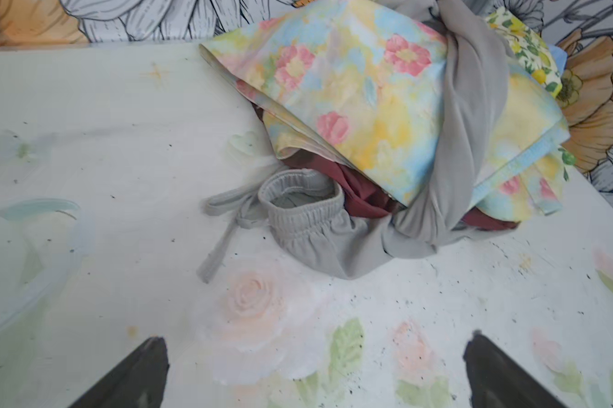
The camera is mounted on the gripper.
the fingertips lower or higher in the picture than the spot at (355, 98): Lower.
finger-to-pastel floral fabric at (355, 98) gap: 9 in.
